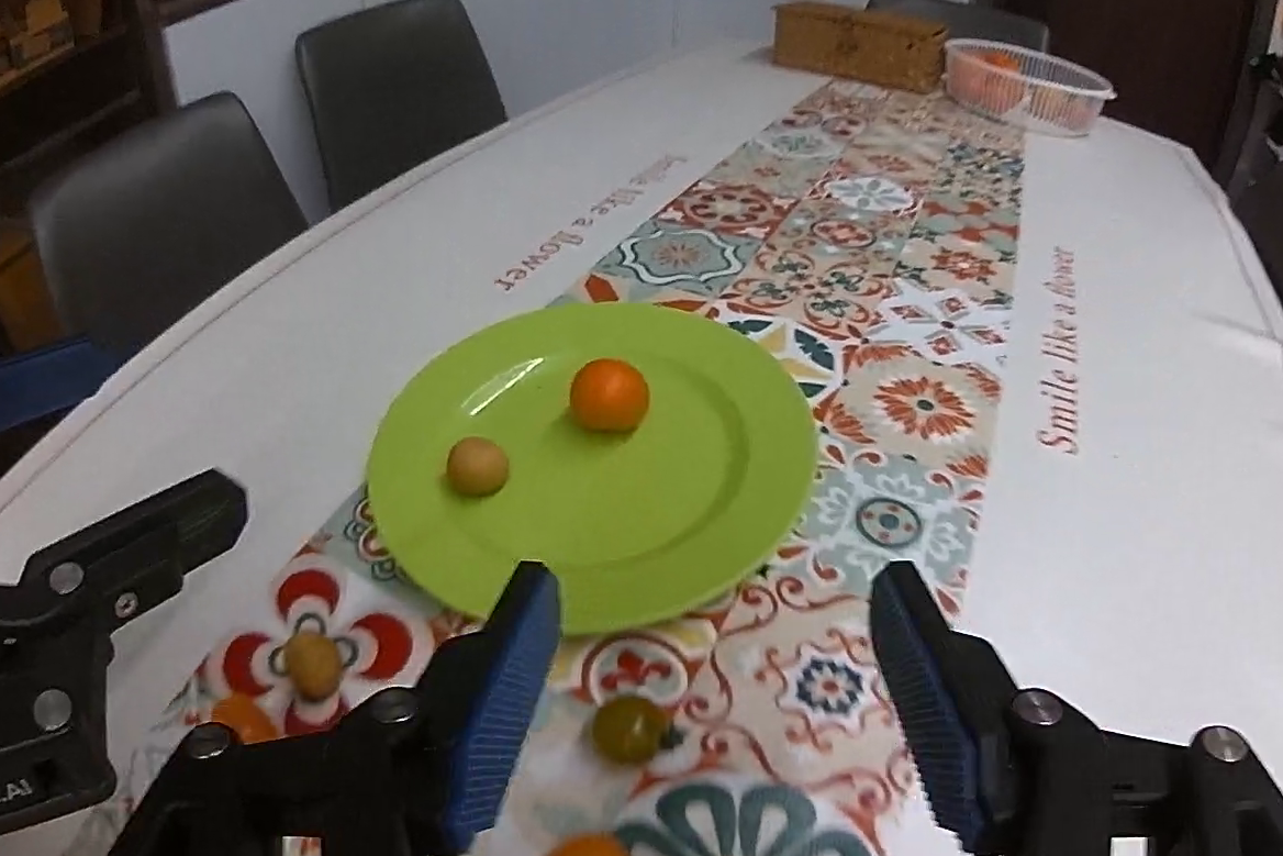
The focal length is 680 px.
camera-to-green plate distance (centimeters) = 29.9
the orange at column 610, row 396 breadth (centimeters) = 3.9
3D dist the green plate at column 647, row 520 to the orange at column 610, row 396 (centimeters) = 6.3
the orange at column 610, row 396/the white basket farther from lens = white basket
